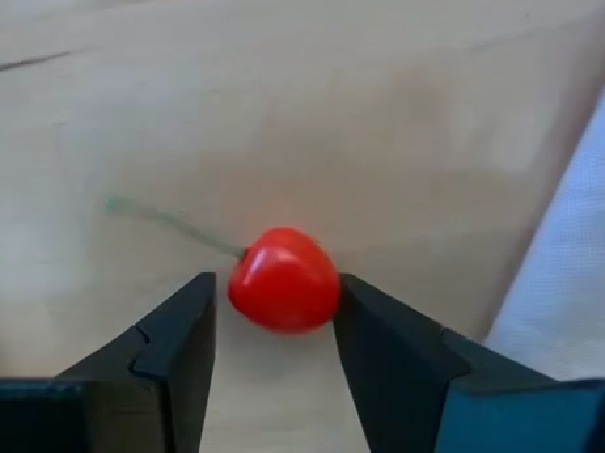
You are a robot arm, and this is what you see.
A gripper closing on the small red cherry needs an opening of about 2.5 centimeters.
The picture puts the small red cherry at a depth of 9.7 centimeters.
